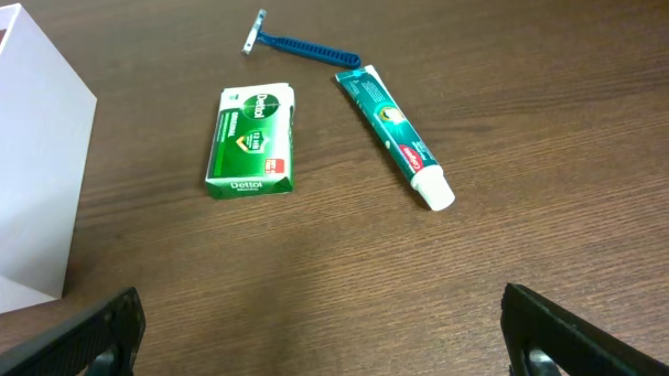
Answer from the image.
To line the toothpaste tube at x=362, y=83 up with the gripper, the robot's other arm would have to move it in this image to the left.
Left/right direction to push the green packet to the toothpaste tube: right.
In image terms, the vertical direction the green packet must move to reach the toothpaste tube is up.
